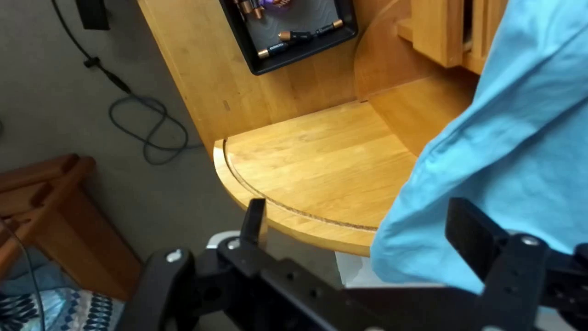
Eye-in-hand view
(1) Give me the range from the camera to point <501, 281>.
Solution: 3.5 inches or so.
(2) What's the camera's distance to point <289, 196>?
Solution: Its depth is about 16.3 inches.
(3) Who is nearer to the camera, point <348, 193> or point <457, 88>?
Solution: Point <348, 193>, it seems.
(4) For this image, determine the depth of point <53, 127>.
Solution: The depth is 52.3 inches.
